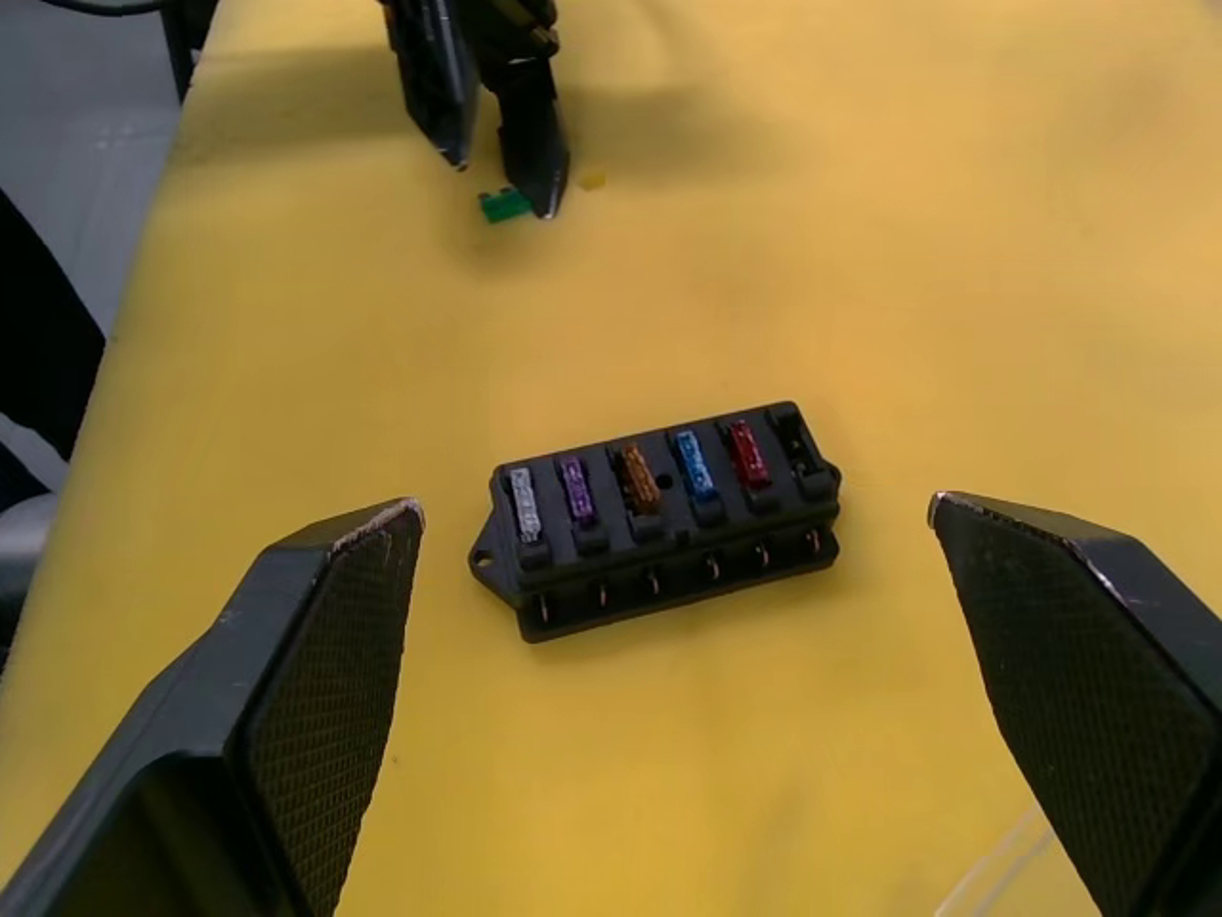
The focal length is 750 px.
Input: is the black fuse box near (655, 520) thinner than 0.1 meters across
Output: Yes
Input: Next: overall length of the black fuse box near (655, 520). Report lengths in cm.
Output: Estimated 10.5 centimeters.
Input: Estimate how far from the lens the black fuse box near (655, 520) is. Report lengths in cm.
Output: Approximately 19.0 centimeters.
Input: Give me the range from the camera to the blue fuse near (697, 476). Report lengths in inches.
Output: I'd estimate 7.7 inches.
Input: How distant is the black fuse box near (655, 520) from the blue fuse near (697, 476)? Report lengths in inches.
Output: I'd say 0.7 inches.
